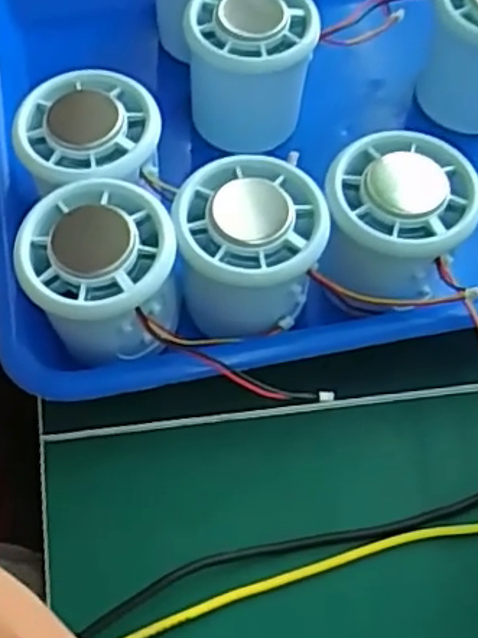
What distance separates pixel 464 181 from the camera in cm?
30.7

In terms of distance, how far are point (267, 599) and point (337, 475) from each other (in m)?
0.06

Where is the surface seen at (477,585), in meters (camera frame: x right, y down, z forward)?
(0.087, 0.098, 0.295)

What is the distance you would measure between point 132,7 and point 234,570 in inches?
11.53

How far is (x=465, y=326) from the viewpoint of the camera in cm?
30.9

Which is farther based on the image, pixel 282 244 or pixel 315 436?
pixel 315 436

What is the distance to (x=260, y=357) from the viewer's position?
30.1 cm

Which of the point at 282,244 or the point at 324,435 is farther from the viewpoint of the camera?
the point at 324,435

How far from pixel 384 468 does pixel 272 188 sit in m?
0.12

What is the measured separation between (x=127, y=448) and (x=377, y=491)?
103 mm

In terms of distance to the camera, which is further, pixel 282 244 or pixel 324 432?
pixel 324 432

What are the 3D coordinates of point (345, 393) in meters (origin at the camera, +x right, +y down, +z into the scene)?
(0.043, 0.030, 0.323)

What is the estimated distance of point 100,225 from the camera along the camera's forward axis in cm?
28.7

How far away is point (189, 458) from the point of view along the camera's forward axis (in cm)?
32.0

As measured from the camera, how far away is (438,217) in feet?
0.98

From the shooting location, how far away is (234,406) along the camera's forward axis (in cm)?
31.9

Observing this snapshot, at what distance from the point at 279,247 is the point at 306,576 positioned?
0.12 metres

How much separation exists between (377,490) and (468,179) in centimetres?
12.6

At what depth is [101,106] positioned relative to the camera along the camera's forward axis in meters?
0.32

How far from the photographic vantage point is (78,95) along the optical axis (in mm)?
319

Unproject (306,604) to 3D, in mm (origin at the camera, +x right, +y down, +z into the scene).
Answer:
(24, 103, 287)
